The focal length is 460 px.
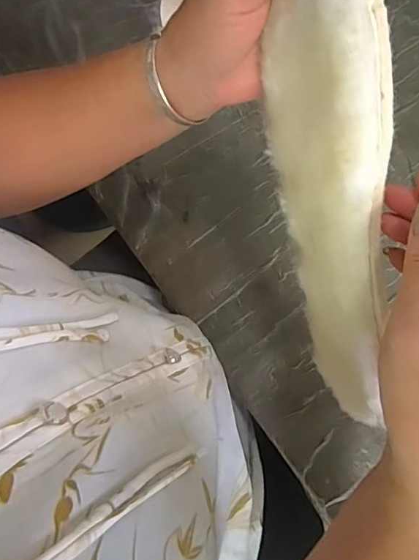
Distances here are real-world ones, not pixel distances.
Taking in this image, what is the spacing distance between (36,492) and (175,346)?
0.120m

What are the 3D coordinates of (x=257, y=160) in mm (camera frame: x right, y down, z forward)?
(53, -129, 473)

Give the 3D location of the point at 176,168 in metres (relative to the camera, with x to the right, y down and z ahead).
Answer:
(-0.031, -0.121, 0.486)

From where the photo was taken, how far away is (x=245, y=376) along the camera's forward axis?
0.424 m

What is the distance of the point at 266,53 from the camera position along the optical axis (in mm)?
231

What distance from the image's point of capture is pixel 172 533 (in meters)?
0.247

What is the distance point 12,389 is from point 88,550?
0.260 ft

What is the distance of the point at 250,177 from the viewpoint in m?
0.469

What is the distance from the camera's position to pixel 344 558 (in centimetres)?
23.5

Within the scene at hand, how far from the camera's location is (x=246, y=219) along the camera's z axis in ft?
1.505

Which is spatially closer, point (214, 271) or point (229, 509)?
point (229, 509)

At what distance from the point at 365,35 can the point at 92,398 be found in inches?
8.63

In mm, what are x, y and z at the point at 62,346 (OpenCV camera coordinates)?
(-75, 32, 272)

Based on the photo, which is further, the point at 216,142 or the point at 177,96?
the point at 216,142

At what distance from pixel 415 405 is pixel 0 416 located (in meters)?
0.184

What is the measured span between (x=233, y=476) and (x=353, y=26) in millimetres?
328

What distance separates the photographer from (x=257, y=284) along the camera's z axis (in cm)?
44.2

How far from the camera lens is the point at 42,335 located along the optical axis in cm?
26.2

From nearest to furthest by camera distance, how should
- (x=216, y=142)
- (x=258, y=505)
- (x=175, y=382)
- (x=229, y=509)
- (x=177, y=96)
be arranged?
(x=177, y=96)
(x=175, y=382)
(x=229, y=509)
(x=258, y=505)
(x=216, y=142)

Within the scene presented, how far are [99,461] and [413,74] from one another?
1.555 feet

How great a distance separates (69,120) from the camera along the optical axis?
30.0cm

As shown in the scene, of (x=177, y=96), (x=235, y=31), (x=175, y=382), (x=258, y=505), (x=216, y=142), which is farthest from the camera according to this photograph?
(x=216, y=142)
